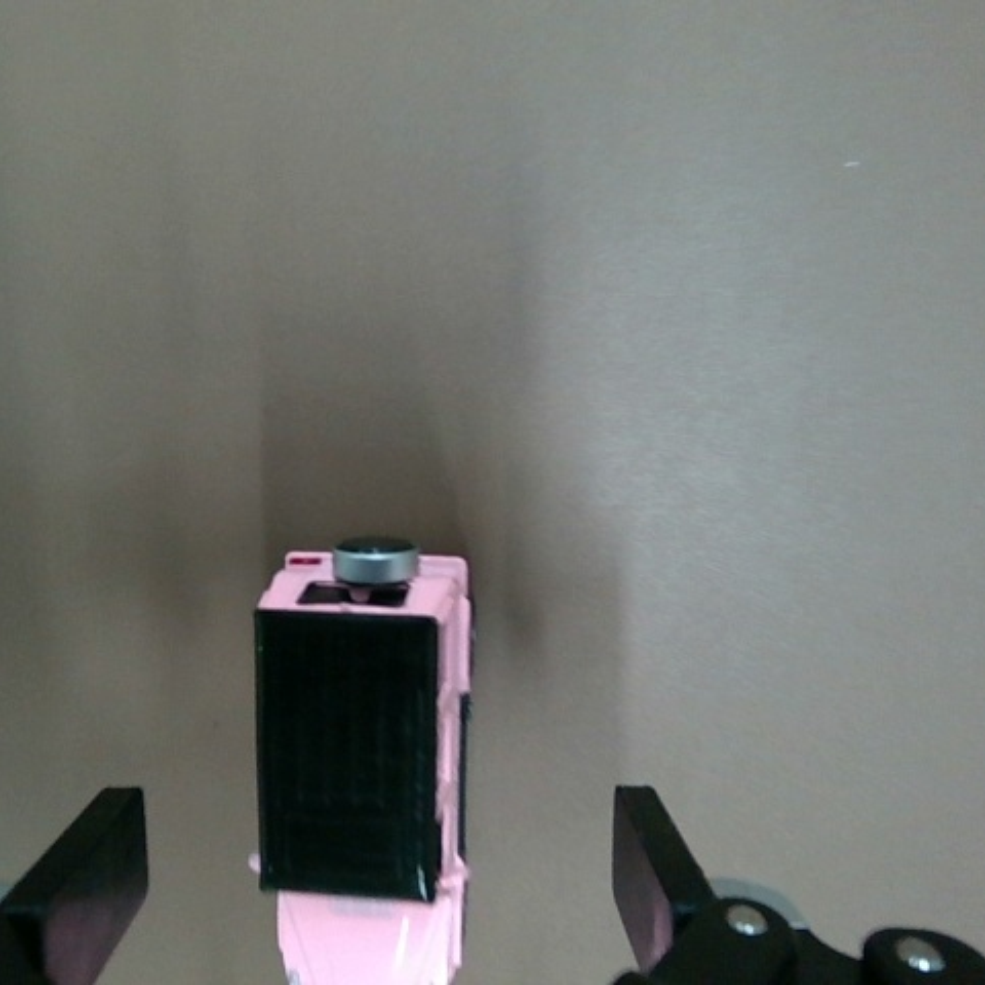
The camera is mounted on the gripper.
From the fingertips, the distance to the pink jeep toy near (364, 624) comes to 0.038 m.
